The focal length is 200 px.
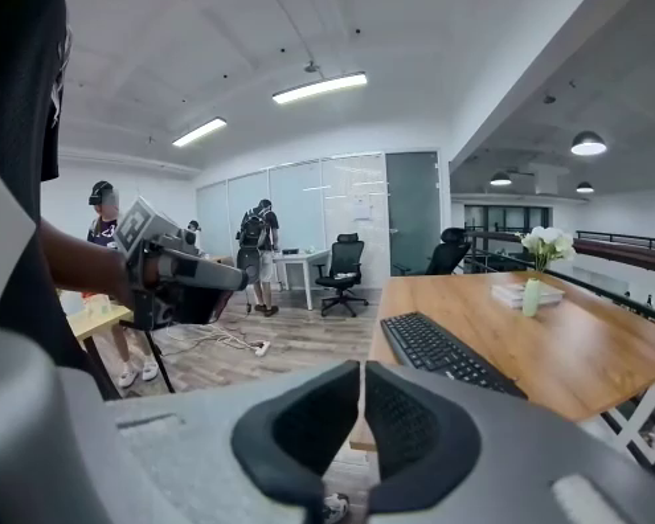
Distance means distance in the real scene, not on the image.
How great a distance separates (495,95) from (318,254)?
2828 millimetres

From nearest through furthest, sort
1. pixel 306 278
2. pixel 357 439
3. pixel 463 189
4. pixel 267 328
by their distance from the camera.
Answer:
pixel 357 439
pixel 267 328
pixel 306 278
pixel 463 189

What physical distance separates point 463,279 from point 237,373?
1.823m

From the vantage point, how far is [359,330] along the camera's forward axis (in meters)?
2.096

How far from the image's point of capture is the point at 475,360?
30.9 cm

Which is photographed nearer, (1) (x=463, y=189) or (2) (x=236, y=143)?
(2) (x=236, y=143)

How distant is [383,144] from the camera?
2.939m

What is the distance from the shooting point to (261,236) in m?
2.539

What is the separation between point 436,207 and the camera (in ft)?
9.480

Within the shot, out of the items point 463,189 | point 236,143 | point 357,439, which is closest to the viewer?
point 357,439

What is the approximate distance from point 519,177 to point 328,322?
5778mm

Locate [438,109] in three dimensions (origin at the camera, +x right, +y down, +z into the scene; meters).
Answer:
(1.734, -2.564, 2.476)

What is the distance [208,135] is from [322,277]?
3.830m

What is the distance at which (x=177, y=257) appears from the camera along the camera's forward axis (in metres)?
0.204

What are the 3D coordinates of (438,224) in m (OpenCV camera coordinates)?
(1.812, -0.632, 2.922)

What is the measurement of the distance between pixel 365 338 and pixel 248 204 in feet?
11.185

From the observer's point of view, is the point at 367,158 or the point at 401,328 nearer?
the point at 401,328

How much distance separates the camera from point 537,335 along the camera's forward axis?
35.1 centimetres

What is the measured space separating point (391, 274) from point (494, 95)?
9.310 feet

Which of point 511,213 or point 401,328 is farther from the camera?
point 511,213

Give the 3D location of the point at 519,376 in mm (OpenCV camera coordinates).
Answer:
(387, 246, 264)

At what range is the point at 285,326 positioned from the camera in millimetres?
2370

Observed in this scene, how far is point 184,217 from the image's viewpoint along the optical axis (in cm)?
404.8
